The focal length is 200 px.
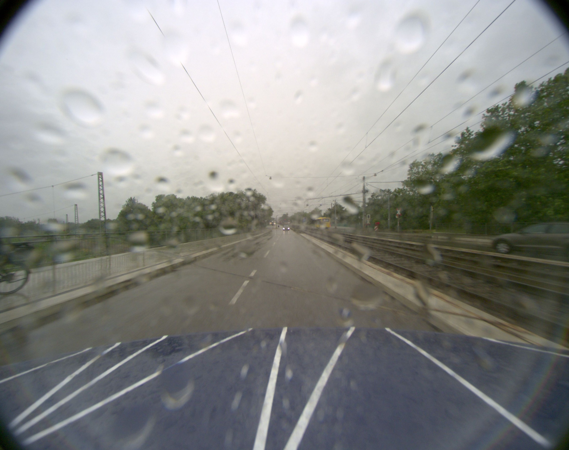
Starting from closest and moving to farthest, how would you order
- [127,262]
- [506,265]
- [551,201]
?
[506,265] < [127,262] < [551,201]

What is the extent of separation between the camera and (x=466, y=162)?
20.4 m

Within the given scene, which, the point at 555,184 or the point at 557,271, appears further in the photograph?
the point at 555,184

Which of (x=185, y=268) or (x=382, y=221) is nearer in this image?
(x=185, y=268)

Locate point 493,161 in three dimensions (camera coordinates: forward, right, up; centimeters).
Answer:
(1714, 1779, 561)

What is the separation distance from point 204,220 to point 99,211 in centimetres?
2601

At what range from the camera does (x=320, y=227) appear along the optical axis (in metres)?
55.4

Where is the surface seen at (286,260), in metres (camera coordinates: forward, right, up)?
(8.99, 0.02, -1.52)

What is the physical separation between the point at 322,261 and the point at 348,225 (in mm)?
60809

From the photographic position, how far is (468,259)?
8304 mm

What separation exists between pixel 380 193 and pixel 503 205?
208 ft

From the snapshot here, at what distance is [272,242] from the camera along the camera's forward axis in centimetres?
1957

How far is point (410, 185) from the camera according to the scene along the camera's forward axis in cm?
4140

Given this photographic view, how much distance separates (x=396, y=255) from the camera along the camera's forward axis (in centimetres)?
916

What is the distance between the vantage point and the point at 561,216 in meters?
14.2

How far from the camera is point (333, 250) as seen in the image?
10.8 meters

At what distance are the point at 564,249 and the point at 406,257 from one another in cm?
570

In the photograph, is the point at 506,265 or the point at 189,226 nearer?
the point at 506,265

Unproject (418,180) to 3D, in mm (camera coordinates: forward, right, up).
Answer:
(37498, 24992, 8714)

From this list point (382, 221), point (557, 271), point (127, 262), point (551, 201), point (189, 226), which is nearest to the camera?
point (557, 271)

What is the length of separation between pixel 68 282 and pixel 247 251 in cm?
820

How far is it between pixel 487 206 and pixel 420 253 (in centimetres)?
1630

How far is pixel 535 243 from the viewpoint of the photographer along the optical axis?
8.61m
